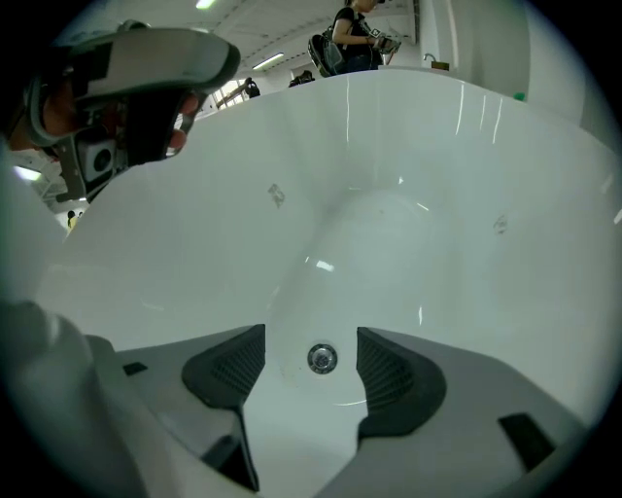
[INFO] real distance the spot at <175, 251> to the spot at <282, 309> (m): 0.312
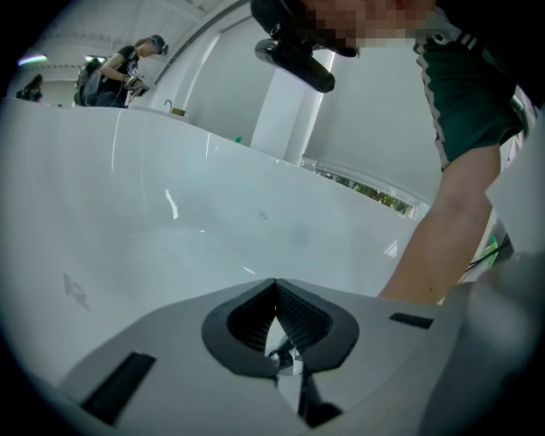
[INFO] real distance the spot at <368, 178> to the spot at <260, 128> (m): 0.544
